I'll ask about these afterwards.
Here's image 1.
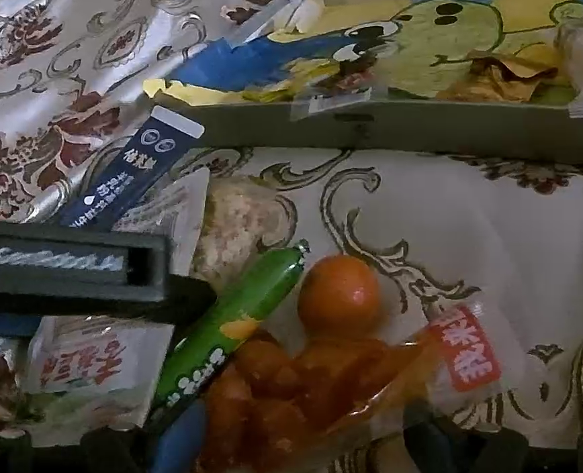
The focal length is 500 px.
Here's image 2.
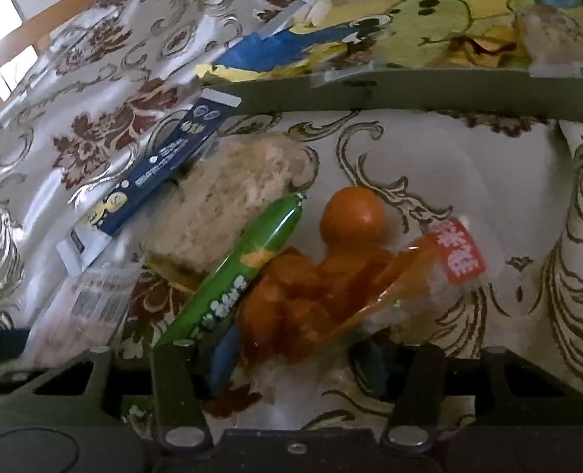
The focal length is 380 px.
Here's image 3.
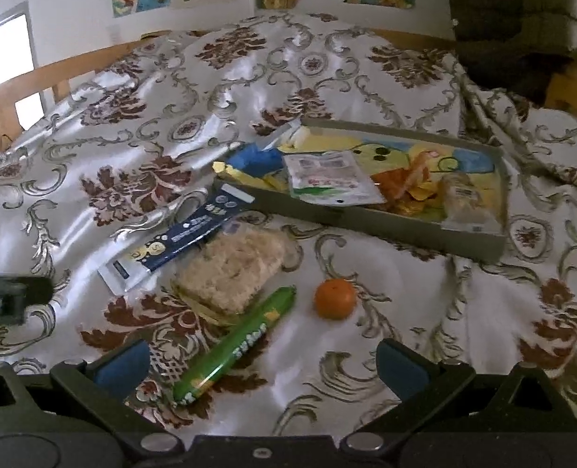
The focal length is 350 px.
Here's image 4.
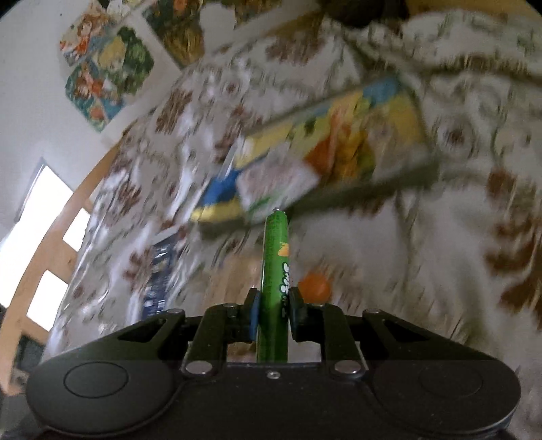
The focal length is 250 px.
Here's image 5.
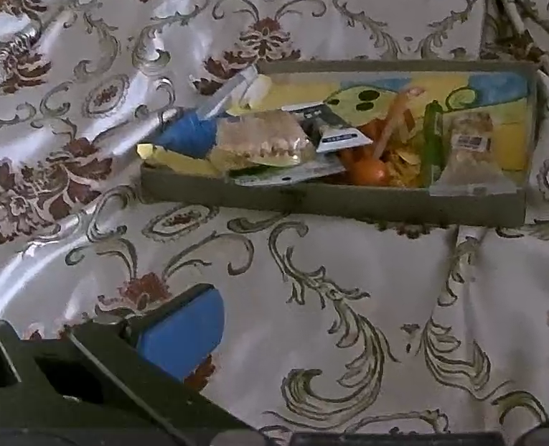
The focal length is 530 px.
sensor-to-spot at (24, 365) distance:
7.6 cm
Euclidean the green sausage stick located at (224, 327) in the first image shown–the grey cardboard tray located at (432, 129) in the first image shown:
14.3 cm
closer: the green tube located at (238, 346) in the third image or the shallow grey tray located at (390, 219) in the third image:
The green tube
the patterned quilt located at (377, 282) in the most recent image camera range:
36.2 cm
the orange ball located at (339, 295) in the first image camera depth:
19.0 cm
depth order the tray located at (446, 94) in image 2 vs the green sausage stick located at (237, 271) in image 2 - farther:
The tray
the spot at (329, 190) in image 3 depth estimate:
37.5 cm
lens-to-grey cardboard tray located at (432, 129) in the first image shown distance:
24.5 cm
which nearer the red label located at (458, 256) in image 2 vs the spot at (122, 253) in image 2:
The red label located at (458, 256) in image 2
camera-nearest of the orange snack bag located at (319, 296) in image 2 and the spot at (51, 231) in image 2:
The orange snack bag located at (319, 296) in image 2
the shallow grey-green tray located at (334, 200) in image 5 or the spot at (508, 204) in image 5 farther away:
The shallow grey-green tray located at (334, 200) in image 5
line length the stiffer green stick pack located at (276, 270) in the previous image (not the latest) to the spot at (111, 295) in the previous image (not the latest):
39.5 cm
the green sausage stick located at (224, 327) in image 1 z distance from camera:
18.6 cm
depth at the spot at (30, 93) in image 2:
43.5 cm
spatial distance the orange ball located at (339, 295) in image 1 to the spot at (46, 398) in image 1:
13.3 cm
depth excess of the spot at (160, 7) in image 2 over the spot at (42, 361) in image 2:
33.6 cm
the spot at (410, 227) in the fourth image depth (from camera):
20.9 cm
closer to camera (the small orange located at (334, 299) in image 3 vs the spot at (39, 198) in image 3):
The small orange located at (334, 299) in image 3
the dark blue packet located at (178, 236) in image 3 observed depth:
34.2 cm
